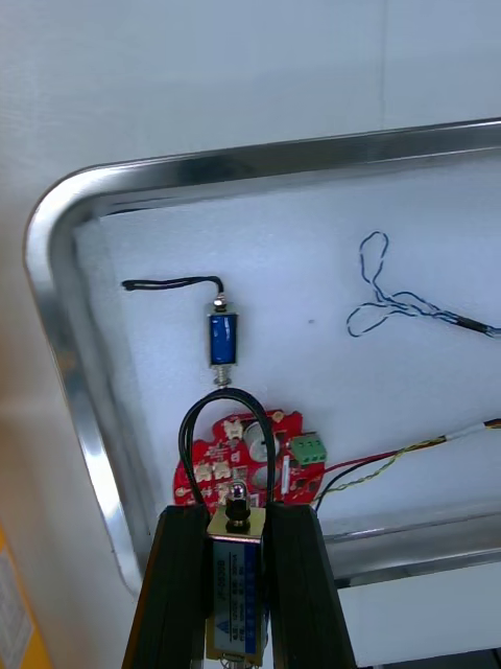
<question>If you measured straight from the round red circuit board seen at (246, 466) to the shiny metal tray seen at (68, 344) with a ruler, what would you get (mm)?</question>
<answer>119</answer>
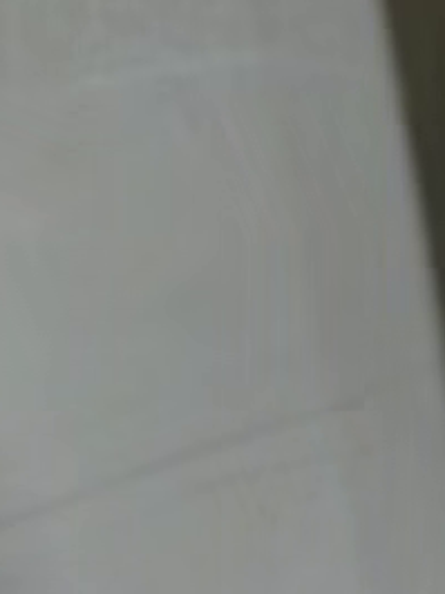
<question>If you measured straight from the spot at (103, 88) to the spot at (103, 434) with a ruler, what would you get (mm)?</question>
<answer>84</answer>
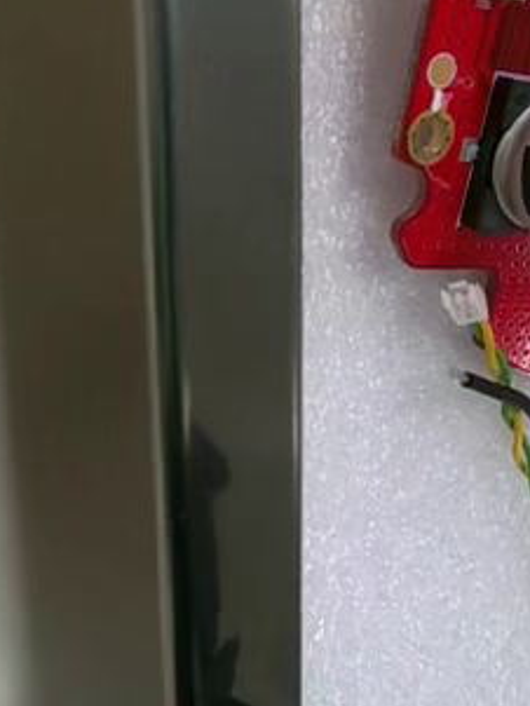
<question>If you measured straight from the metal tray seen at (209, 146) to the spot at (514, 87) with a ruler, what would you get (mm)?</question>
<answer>78</answer>
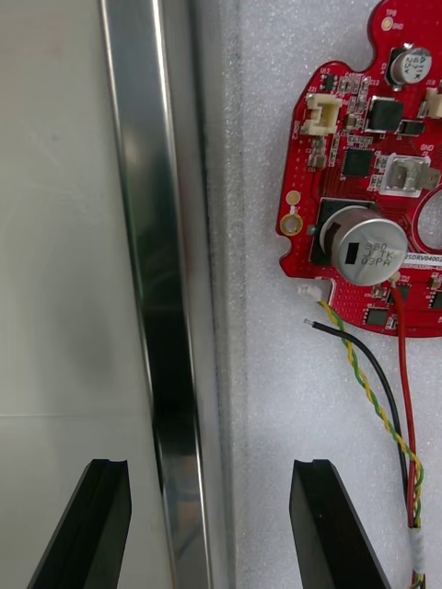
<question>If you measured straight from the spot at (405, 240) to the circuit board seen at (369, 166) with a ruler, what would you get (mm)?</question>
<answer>21</answer>
